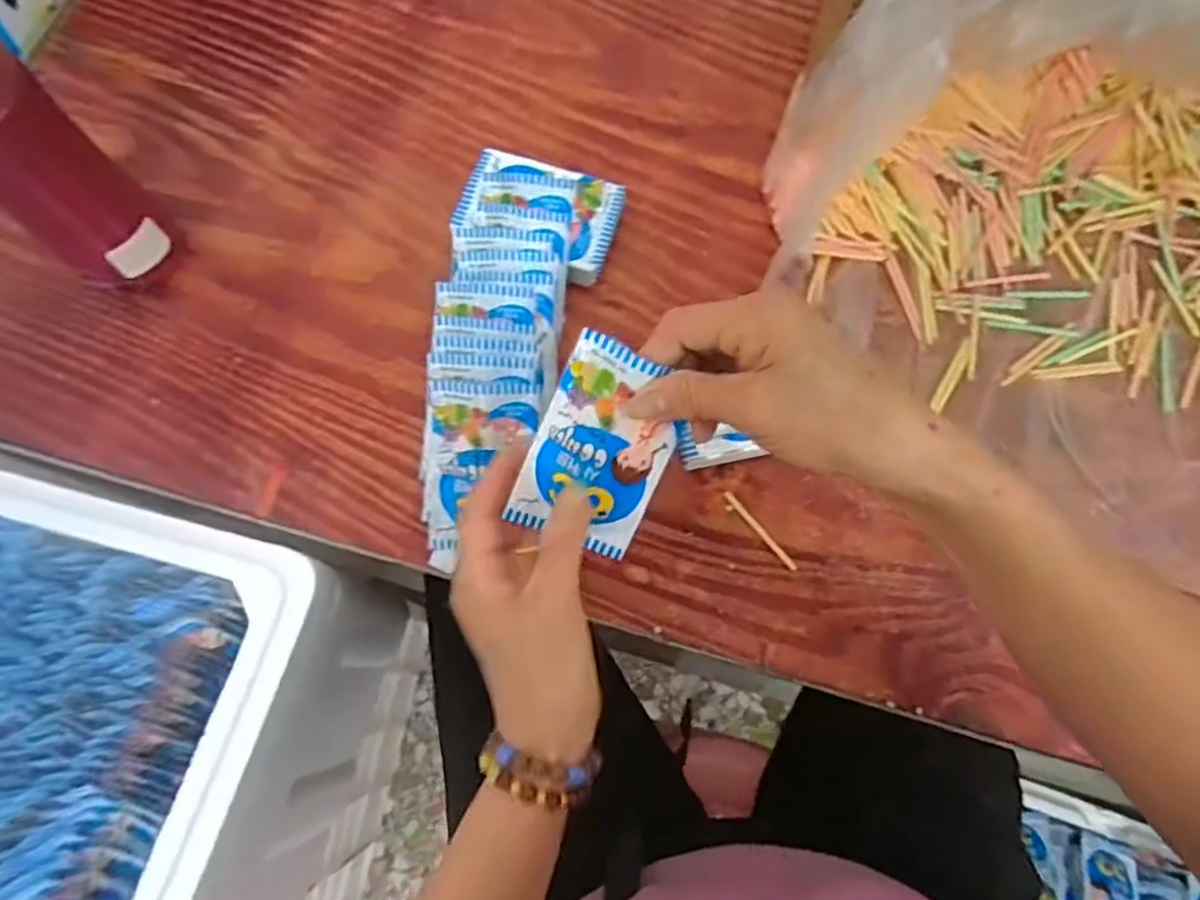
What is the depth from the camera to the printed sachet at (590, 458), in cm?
33.3
